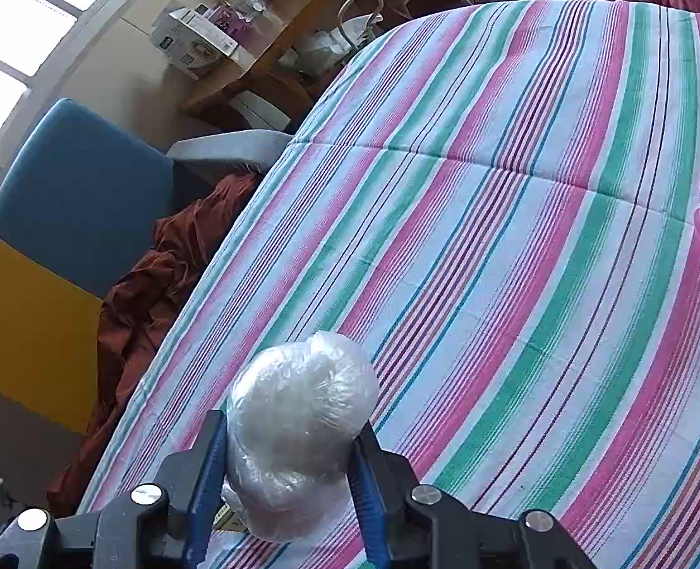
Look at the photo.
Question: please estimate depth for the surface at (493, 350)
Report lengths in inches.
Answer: Around 7.3 in

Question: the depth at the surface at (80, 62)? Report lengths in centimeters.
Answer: Around 82.2 cm

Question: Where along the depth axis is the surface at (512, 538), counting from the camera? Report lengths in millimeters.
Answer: Around 66 mm

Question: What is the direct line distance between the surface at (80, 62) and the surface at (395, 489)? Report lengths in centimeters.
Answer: Around 131.3 cm

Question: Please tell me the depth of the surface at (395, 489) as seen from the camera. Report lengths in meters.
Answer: Around 0.078 m

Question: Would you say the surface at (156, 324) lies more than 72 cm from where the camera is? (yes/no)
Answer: No

